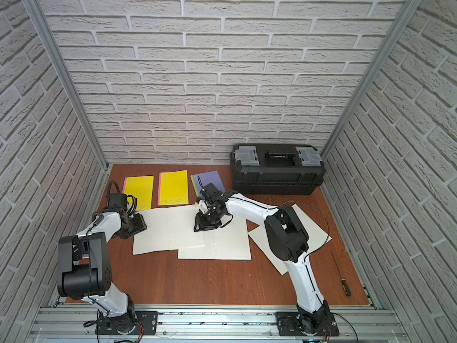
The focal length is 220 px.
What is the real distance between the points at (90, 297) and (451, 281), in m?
0.928
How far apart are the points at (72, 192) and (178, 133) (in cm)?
55.5
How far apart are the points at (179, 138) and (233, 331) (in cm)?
85.7
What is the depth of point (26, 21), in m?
0.707
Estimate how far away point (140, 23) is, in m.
0.760
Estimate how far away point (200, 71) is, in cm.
88.4
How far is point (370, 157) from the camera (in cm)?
88.7
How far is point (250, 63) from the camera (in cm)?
85.9
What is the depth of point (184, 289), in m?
0.833
